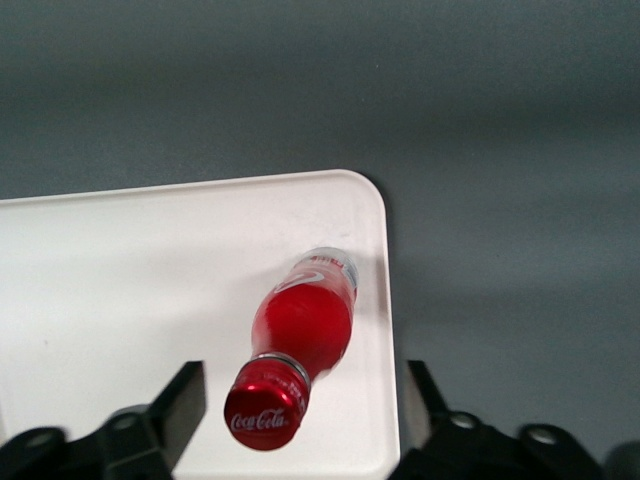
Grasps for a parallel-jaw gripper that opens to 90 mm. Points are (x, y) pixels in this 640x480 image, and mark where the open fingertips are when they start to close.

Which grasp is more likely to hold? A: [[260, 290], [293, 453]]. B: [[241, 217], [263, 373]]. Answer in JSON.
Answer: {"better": "A", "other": "finger_hits_object"}

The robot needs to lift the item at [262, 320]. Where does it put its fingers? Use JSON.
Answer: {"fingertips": [[229, 332], [343, 378]]}

